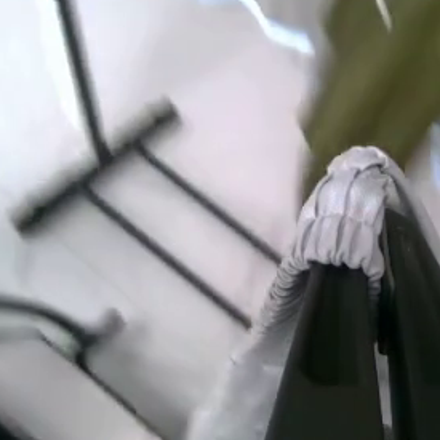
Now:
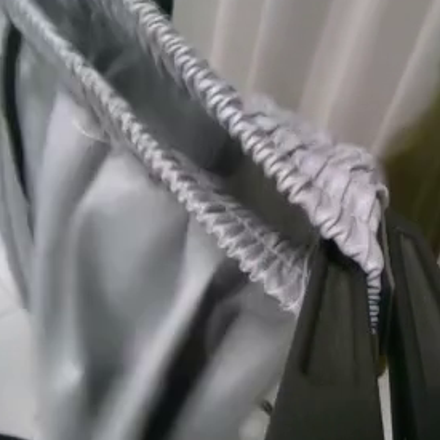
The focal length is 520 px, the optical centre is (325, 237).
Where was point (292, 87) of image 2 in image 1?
out of view
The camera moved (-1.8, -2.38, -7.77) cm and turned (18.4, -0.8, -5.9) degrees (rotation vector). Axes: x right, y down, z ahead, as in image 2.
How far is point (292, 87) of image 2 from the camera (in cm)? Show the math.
Match in image 1: out of view, so can't triangulate
Depth by eye ≈ 138.4 cm
